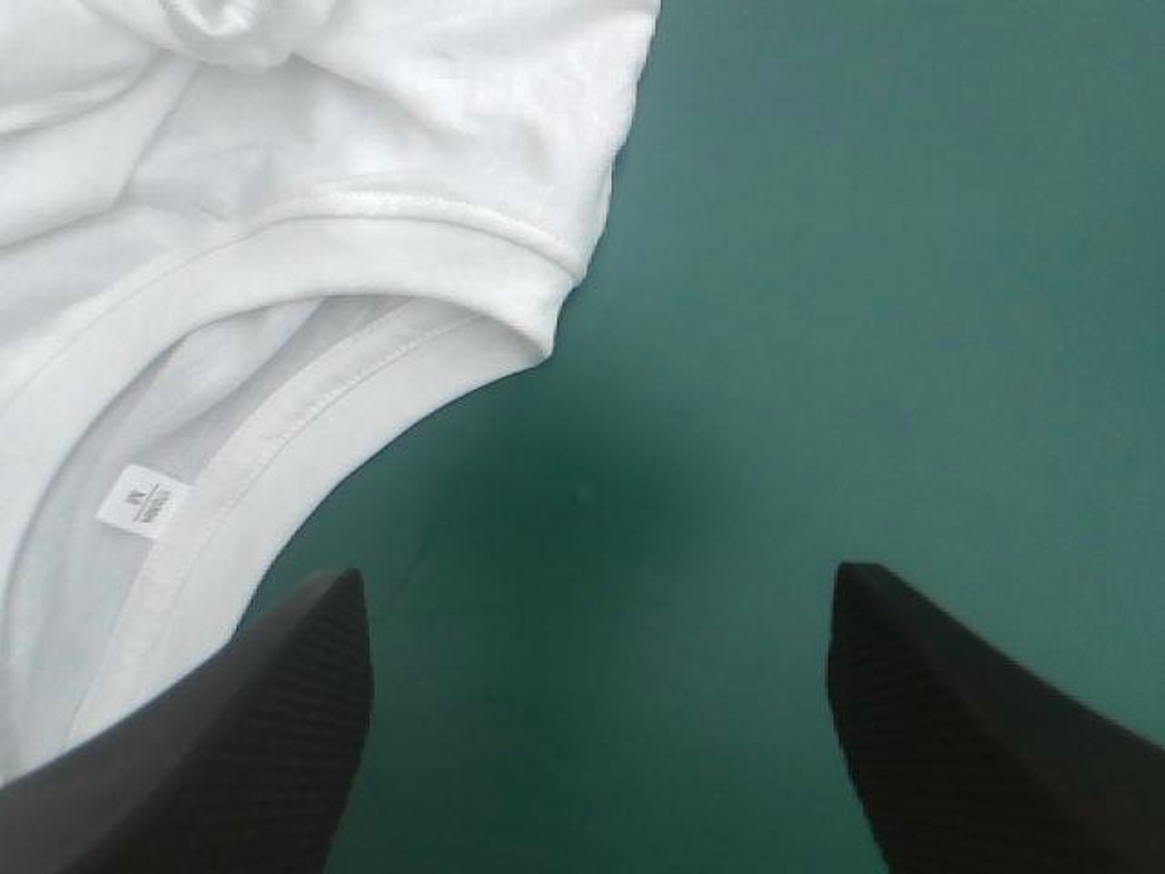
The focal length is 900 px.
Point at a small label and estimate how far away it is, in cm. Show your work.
Position in the image: (144, 501)
Edge pixels: (128, 531), (157, 472)
Span in the image = √((157 - 128)² + (531 - 472)²) = 66 px
True span ≈ 1.6 cm
Distance from the camera = focal length × true span / span in the image = 900 × 1.6 / 66 = 21.8 cm
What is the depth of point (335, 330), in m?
0.223
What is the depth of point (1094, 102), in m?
0.240
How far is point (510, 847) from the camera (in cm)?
22.9
